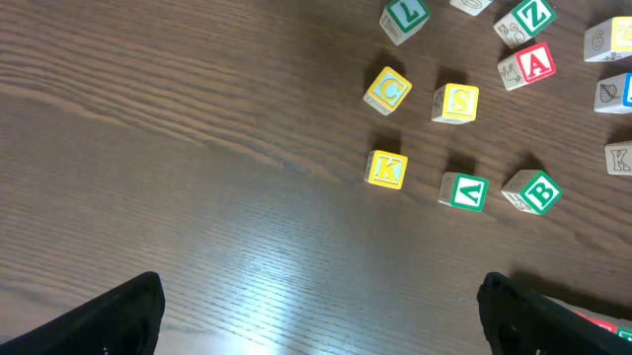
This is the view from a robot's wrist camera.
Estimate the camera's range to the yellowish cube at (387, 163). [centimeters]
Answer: 28.5
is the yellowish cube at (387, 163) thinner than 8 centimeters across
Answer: Yes
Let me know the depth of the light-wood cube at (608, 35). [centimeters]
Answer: 28.4
